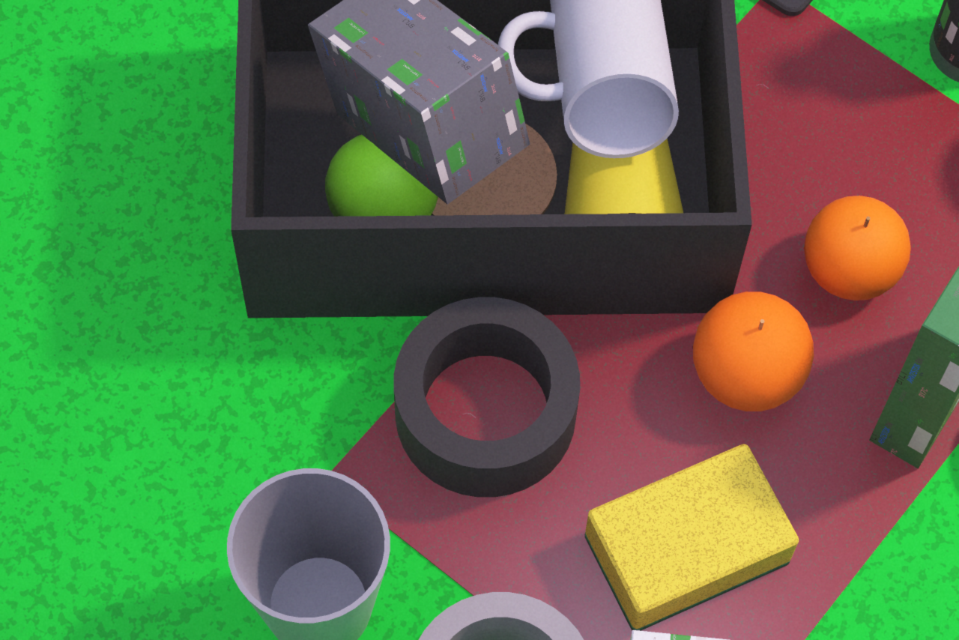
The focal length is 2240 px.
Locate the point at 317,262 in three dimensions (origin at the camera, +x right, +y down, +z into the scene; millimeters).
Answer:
(-96, -34, 1324)

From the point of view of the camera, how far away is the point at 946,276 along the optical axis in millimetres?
1411

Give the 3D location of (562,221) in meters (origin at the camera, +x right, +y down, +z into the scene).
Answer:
(0.048, -0.057, 1.289)

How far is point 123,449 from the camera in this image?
1.356 m

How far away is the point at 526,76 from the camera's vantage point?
4.808 ft

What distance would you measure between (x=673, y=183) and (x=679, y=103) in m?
0.108

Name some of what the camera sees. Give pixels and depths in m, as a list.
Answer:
- cup (310, 554): 1.319 m
- sponge (690, 537): 1.293 m

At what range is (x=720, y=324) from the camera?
1.328 m

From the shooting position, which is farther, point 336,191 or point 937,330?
point 336,191

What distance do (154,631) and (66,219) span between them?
0.919 ft

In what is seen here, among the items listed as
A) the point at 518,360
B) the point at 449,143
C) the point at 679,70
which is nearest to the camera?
the point at 449,143

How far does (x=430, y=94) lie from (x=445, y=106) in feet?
0.036

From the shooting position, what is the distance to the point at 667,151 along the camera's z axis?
4.529ft

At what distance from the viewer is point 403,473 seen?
135.0cm

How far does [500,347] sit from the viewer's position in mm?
1370

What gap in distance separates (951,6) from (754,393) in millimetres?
297

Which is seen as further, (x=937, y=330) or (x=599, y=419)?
(x=599, y=419)

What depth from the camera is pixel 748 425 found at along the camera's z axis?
136.7 centimetres
